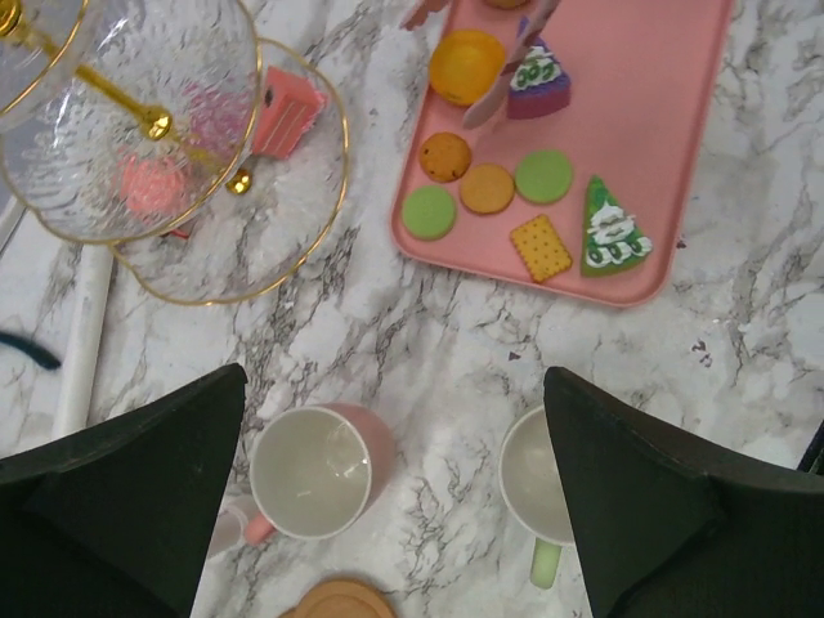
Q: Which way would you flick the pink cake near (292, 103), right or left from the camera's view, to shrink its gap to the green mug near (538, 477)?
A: right
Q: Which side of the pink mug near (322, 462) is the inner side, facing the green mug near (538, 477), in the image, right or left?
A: right
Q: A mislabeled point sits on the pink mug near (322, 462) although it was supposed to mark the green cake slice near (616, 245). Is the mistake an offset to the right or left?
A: left
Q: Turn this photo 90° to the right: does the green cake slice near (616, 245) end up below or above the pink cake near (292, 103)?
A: below
